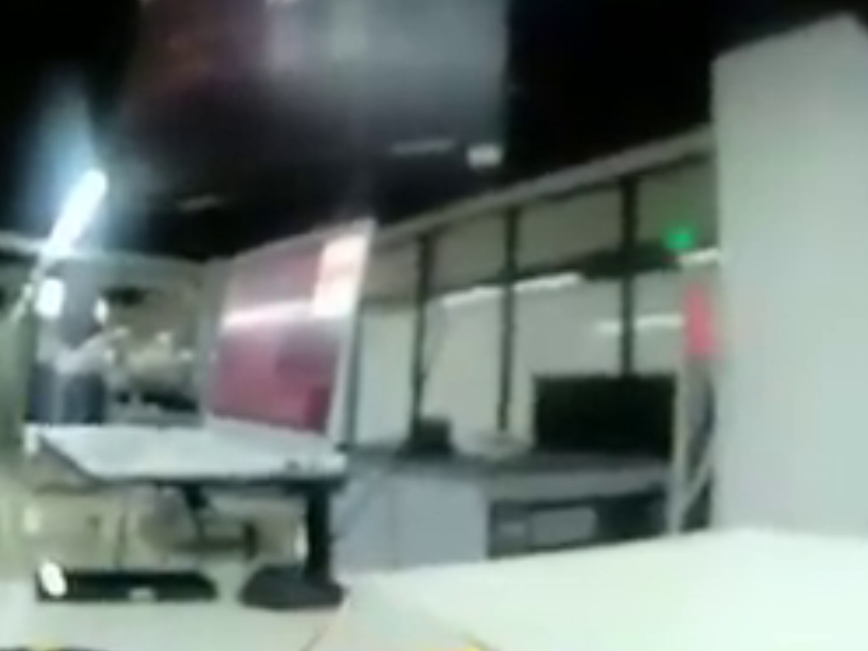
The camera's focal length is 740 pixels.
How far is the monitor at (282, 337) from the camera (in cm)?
86.1
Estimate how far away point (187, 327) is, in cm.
447.9
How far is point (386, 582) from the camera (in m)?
0.757
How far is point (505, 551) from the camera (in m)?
2.357
